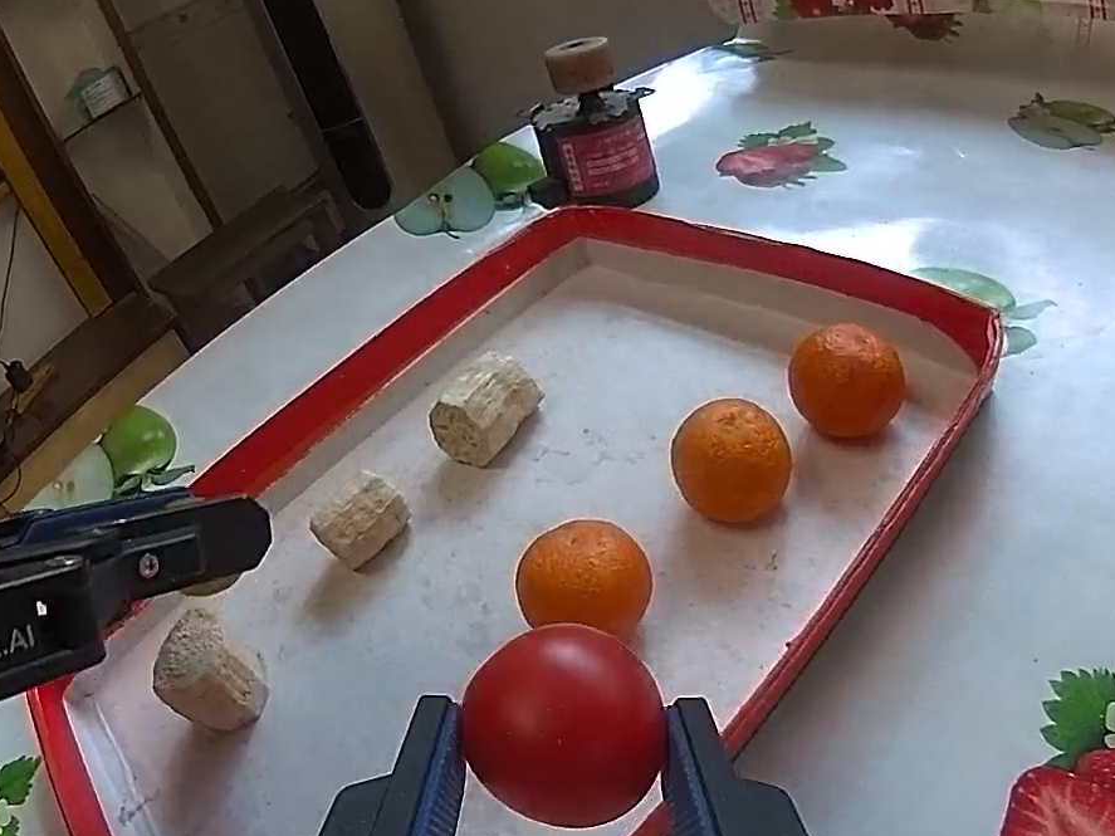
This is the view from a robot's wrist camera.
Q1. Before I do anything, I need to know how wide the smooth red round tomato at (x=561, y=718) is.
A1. about 3.2 centimeters

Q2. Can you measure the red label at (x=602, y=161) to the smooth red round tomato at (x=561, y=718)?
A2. about 33.1 centimeters

